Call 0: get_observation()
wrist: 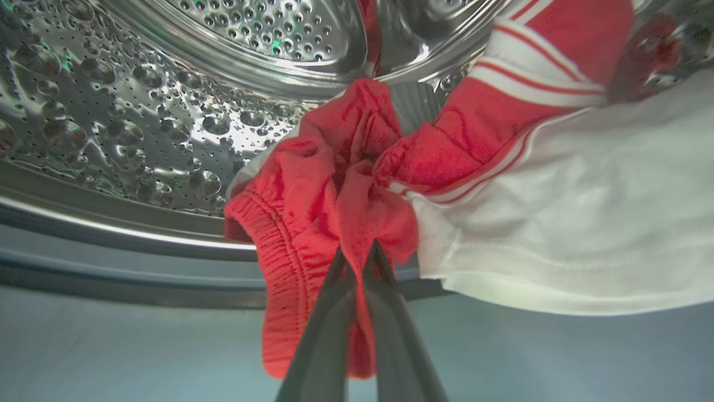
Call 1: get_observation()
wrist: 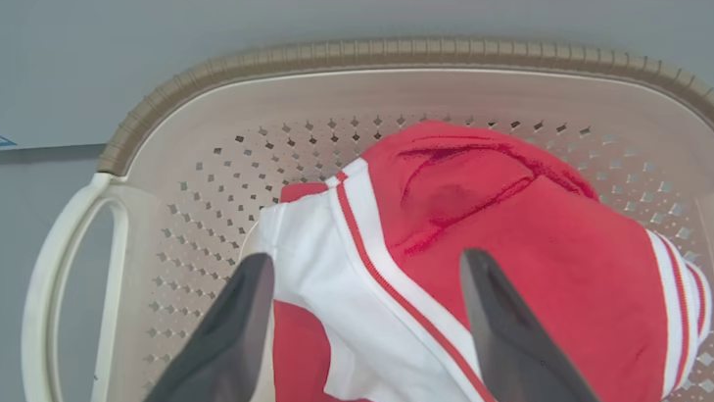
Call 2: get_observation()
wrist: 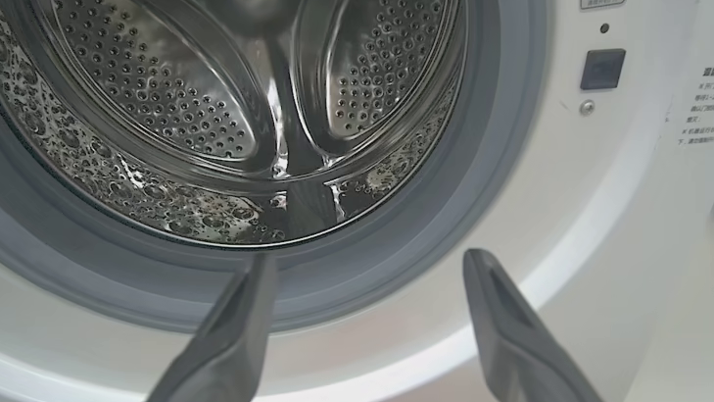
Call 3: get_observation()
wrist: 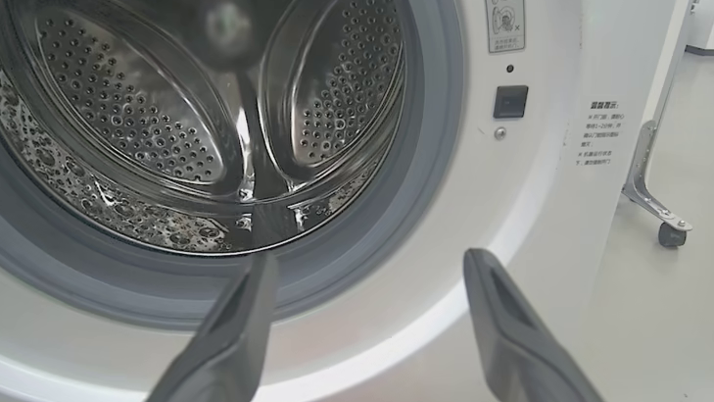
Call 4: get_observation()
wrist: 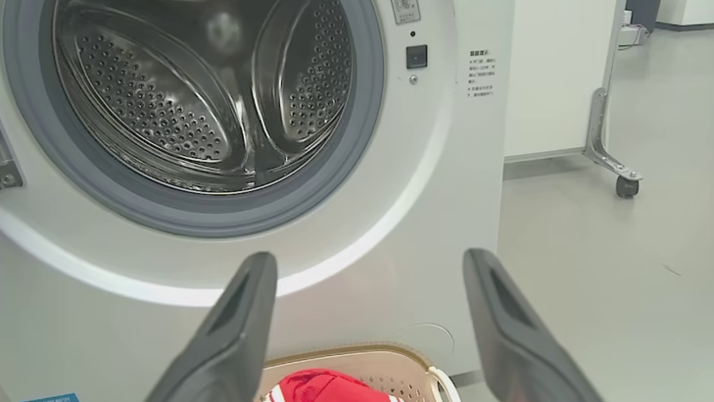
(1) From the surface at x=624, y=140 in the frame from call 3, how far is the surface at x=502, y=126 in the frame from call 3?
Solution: 7.8 cm.
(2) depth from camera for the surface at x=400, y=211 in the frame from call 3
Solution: 30.1 cm.
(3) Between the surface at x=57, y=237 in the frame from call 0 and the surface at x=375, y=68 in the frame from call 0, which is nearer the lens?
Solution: The surface at x=57, y=237 in the frame from call 0.
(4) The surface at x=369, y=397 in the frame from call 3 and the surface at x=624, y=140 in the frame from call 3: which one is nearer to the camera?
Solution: The surface at x=624, y=140 in the frame from call 3.
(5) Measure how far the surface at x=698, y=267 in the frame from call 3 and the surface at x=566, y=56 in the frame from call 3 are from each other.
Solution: 86.2 cm.
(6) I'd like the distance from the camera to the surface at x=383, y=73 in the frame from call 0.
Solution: 31.6 cm.
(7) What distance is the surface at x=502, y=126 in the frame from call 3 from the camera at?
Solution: 28.4 cm.
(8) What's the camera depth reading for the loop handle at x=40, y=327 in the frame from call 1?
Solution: 15.3 cm.
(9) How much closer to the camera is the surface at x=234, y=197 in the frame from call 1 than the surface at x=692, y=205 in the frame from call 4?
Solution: 79.7 cm.
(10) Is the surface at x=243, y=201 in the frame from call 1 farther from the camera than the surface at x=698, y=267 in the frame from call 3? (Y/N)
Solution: N.
